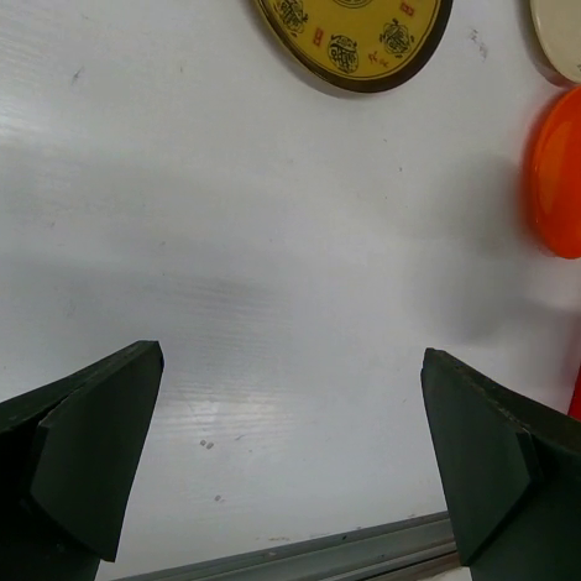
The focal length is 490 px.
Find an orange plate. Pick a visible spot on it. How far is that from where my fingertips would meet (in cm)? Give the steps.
Where the fingertips would meet: pixel (288, 355), depth: about 14.9 cm
Orange plate: pixel (577, 157), depth: about 43.4 cm
Forward = object depth - fingertip depth = 43.4 - 14.9 = 28.5 cm
Right of the fingertips: about 24.9 cm
Down from the fingertips: about -14.6 cm
Total distance = sqrt(forward^2 + right^2 + down^2) = sqrt(28.5^2 + 24.9^2 + (-14.6)^2) = 40.6 cm
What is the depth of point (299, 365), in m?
0.322
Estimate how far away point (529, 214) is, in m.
0.422
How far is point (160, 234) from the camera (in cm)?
25.6
